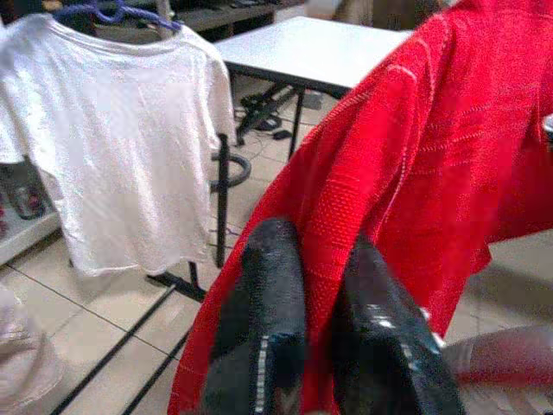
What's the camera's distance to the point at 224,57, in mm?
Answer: About 744 millimeters
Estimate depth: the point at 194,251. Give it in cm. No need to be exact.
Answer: About 83 centimeters
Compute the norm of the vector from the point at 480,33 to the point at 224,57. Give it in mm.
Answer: About 718 millimeters
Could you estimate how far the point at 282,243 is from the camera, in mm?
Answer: About 69 millimeters
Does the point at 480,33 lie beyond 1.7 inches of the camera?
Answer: Yep
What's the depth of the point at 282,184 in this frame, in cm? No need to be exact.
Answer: About 10 centimeters
